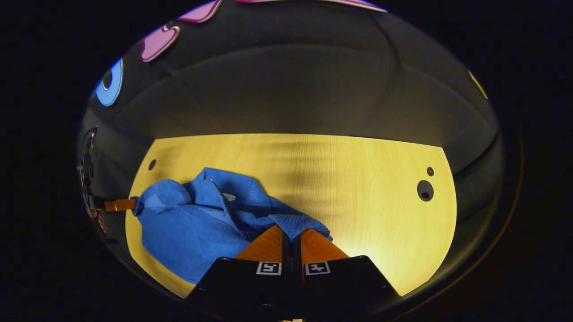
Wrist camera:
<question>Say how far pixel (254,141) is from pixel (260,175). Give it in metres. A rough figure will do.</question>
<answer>About 0.10 metres</answer>
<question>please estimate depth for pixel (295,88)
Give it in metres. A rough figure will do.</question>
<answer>About 0.19 metres</answer>
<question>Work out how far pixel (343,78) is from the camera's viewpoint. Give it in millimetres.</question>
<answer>About 151 millimetres</answer>
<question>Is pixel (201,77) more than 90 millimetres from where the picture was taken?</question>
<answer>Yep</answer>
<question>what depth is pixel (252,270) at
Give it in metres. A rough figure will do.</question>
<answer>About 0.05 metres</answer>
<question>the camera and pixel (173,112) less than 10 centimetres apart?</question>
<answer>Nope</answer>
